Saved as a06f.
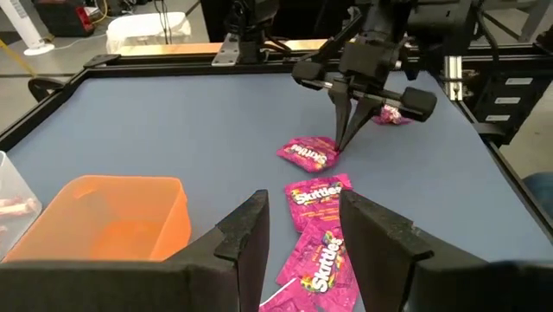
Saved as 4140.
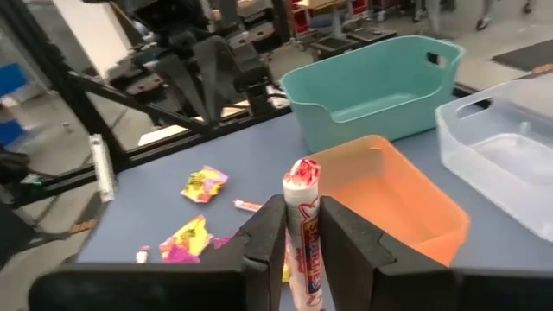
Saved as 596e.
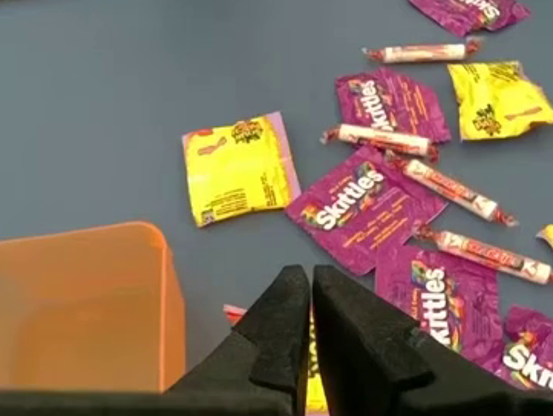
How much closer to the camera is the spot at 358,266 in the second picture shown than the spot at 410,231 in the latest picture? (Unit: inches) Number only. 9.9
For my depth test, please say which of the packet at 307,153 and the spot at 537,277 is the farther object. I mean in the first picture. packet at 307,153
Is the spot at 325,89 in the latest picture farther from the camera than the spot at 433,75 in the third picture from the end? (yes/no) No
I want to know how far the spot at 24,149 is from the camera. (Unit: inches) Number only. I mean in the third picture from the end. 17.4
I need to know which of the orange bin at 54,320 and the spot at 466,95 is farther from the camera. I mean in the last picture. spot at 466,95
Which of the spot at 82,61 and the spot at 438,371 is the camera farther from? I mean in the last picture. spot at 82,61
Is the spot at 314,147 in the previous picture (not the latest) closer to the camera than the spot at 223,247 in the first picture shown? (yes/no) No
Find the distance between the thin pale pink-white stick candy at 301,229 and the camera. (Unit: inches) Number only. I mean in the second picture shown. 3.9
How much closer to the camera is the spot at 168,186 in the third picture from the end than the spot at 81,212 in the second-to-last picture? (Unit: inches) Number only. 72.3
